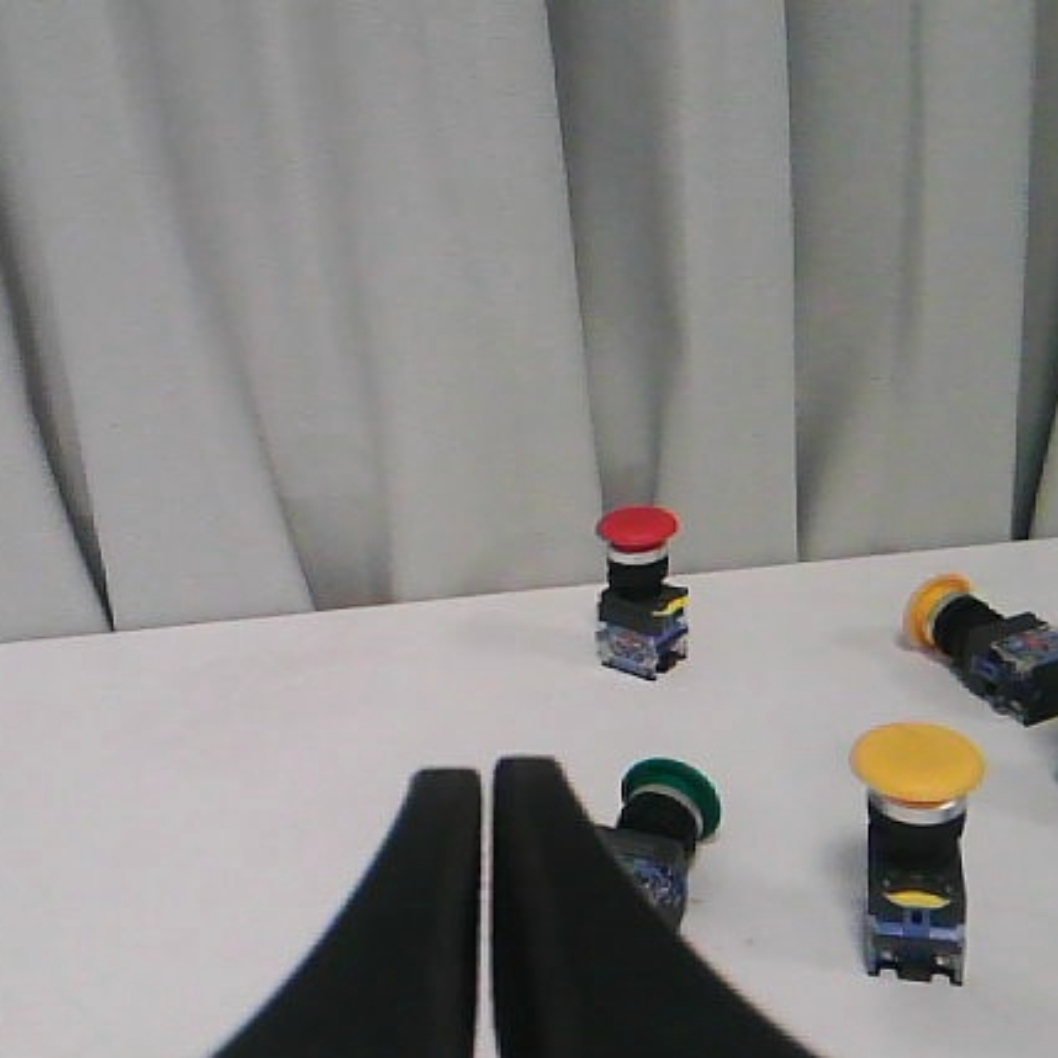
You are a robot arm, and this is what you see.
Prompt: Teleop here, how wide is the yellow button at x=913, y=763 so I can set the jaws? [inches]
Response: 1.5 in.

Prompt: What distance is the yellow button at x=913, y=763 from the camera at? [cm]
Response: 36.3 cm.

